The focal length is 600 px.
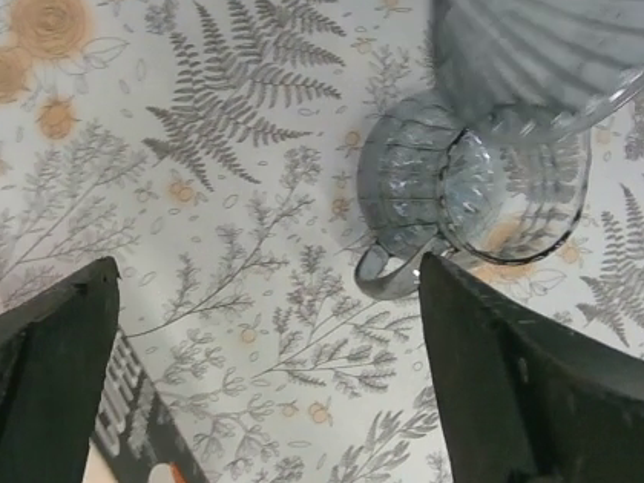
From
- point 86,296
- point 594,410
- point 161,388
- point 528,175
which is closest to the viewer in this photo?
point 594,410

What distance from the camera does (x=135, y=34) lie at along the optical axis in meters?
0.330

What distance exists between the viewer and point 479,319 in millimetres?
110

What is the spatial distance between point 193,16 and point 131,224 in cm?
12.7

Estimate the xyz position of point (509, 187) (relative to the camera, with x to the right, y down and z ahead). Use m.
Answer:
(0.120, -0.035, 0.394)

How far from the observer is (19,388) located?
89mm

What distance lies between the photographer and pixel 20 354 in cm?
9.0

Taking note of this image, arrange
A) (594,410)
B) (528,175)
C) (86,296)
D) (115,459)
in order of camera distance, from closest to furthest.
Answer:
1. (594,410)
2. (86,296)
3. (115,459)
4. (528,175)

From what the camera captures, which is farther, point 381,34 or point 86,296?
point 381,34

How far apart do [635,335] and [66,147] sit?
0.389 metres

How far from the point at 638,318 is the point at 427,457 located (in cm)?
17.3

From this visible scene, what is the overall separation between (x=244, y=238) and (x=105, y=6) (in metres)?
0.156

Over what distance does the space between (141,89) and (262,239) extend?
11.3 centimetres

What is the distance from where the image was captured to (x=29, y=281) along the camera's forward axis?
1.100 ft

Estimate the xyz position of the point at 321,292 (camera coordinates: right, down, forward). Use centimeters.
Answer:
(-0.1, 3.1, 37.5)

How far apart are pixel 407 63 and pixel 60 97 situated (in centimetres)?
20.7

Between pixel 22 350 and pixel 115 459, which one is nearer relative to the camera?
pixel 22 350

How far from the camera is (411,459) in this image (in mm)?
404

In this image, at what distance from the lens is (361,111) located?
0.365 m

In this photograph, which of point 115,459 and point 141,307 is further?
point 141,307

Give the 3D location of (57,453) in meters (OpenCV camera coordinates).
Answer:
(-0.047, 0.038, 0.106)

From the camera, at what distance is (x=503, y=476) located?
0.101m

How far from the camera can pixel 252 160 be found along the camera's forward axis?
1.163ft
